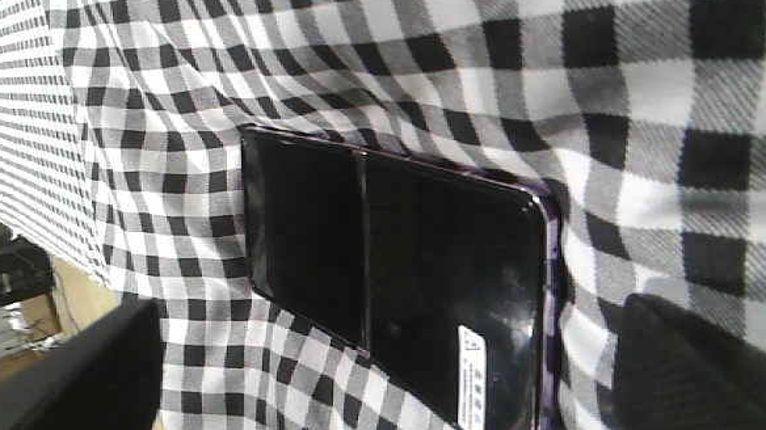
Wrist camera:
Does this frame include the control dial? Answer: nope
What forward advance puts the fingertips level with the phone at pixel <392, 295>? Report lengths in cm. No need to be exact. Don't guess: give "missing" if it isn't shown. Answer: roughly 8 cm
